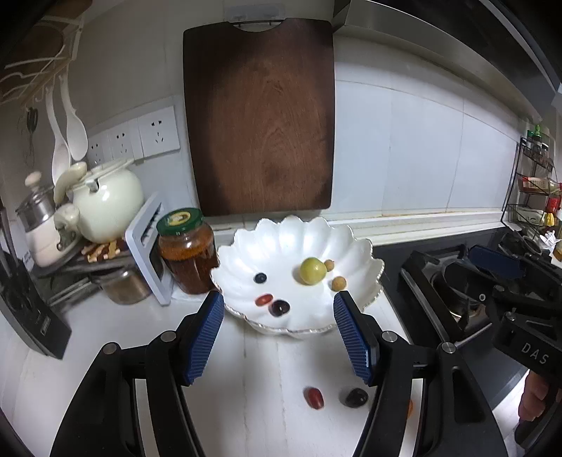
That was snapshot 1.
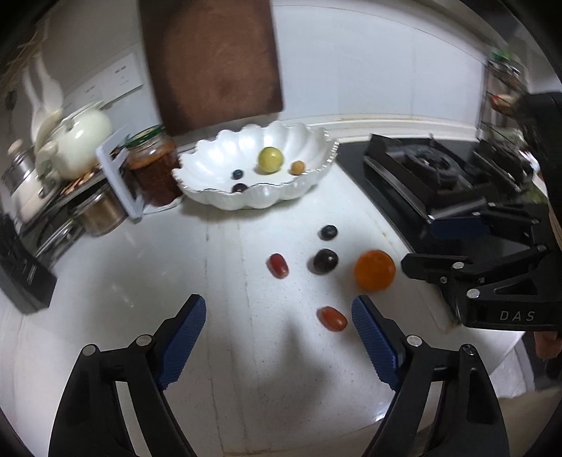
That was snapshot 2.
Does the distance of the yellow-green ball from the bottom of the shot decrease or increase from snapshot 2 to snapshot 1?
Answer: decrease
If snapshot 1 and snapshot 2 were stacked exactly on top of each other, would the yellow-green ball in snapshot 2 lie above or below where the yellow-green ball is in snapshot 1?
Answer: above
